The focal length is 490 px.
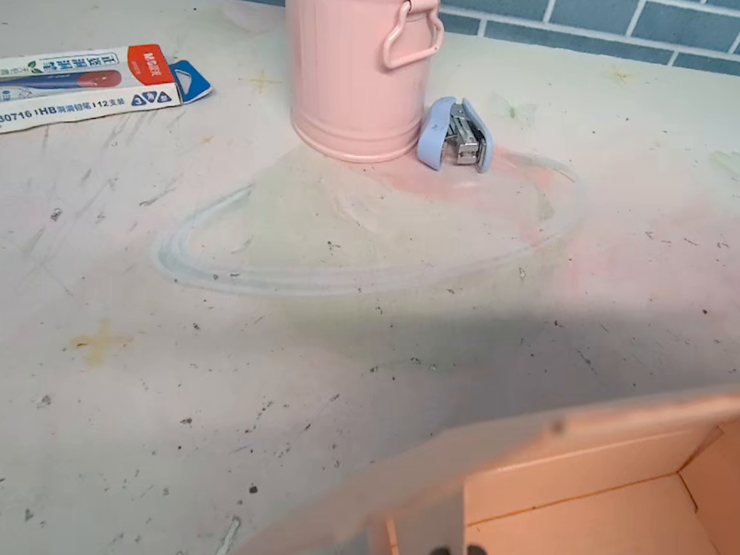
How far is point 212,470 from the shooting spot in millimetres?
213

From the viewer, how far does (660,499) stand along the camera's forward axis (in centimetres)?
20.7

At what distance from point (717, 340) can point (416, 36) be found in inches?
9.64

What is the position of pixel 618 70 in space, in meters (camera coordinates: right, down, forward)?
(0.249, -0.193, 0.456)

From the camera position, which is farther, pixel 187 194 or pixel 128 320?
pixel 187 194

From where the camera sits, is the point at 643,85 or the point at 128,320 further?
the point at 643,85

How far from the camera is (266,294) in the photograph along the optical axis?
0.268 meters

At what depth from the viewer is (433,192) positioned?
12.78 inches

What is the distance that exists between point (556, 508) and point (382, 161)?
229mm

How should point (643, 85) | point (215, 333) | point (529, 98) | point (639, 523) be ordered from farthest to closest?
point (643, 85) > point (529, 98) > point (215, 333) > point (639, 523)

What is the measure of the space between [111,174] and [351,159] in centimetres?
13.8

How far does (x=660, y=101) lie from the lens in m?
0.428

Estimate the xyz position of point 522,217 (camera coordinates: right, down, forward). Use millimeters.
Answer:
(104, -37, 316)

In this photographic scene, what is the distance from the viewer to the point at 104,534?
0.198 meters

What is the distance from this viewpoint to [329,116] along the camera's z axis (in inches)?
12.63

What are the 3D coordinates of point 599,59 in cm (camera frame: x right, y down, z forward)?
(23.5, -20.6, 46.7)

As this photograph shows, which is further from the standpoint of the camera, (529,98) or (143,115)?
(529,98)

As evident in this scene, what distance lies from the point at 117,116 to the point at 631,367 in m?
0.348

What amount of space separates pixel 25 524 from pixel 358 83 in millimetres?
244

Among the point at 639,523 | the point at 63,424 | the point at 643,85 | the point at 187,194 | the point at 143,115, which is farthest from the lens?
the point at 643,85

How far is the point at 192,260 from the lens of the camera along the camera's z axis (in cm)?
27.9

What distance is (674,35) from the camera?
48.3 cm

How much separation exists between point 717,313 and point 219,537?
0.957ft
